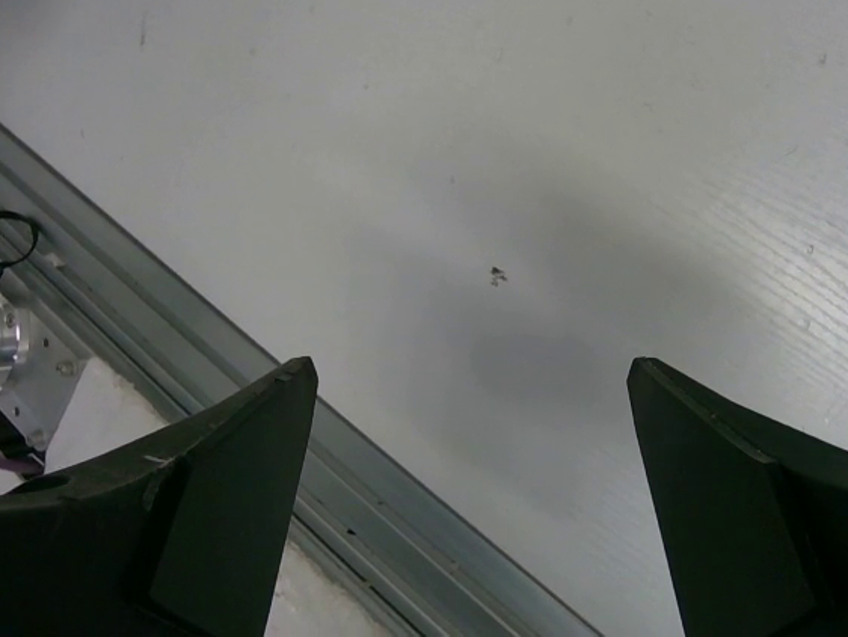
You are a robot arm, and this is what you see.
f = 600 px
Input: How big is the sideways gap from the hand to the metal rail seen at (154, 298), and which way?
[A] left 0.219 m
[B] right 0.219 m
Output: [A]
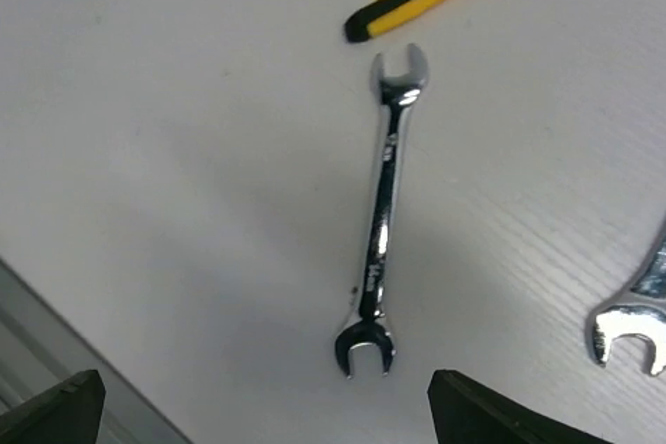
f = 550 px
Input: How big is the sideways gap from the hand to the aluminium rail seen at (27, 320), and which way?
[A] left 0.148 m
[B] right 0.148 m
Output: [A]
